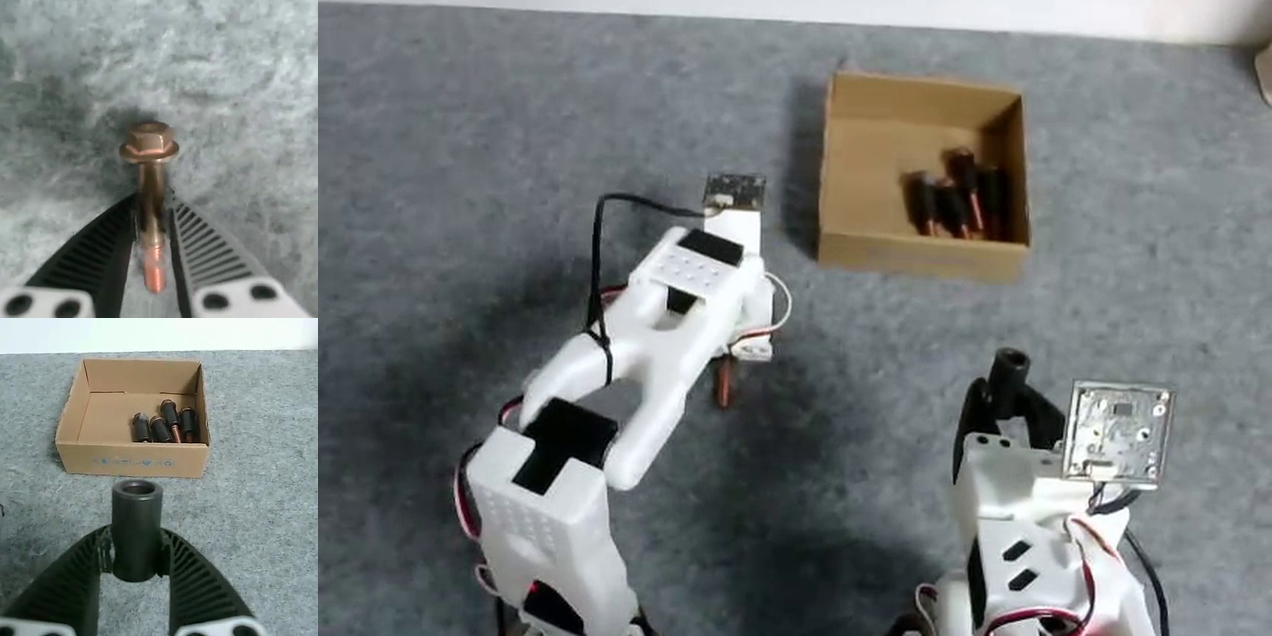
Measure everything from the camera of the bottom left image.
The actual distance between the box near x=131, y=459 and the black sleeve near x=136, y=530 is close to 20.8 cm.
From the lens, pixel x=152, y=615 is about 24.3 cm away.
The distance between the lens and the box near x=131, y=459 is 30.8 cm.
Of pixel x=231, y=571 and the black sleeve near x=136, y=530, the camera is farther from pixel x=231, y=571.
